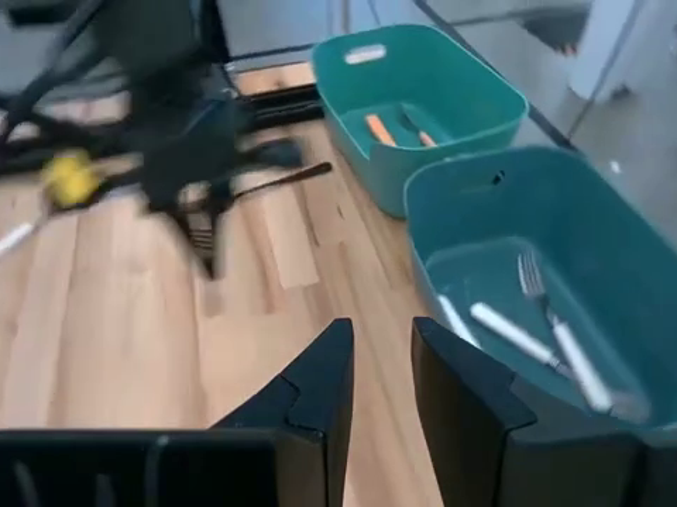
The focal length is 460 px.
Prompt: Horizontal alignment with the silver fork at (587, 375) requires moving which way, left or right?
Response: right

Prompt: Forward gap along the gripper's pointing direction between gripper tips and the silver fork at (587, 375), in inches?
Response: 9.9 inches

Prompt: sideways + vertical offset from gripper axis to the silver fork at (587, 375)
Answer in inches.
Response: right: 8.2 inches; down: 7.4 inches

